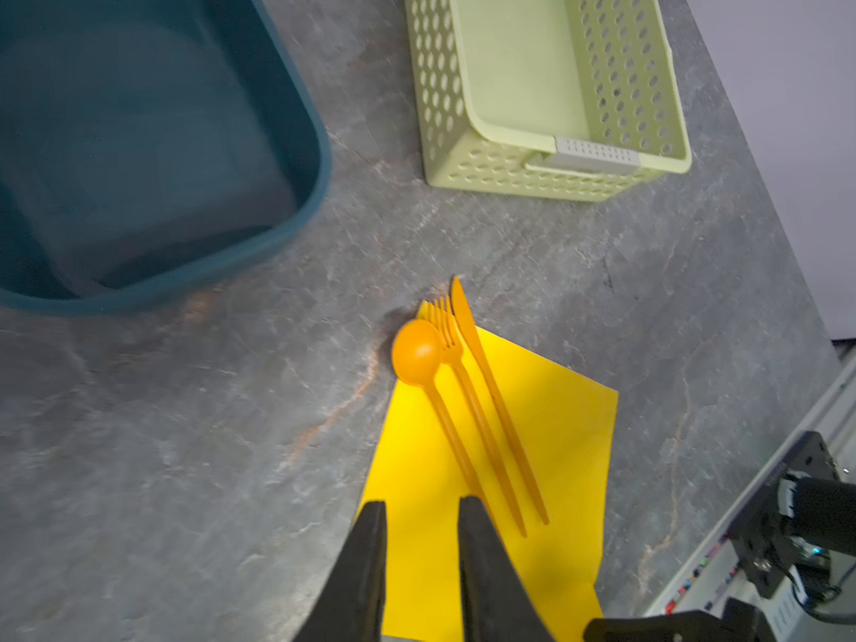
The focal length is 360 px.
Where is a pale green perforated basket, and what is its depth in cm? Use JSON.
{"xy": [550, 112], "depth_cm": 35.7}
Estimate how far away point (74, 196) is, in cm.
20.3
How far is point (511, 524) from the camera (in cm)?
27.0
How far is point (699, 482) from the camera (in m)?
0.351
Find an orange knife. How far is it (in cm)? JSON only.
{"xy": [460, 308], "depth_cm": 27.9}
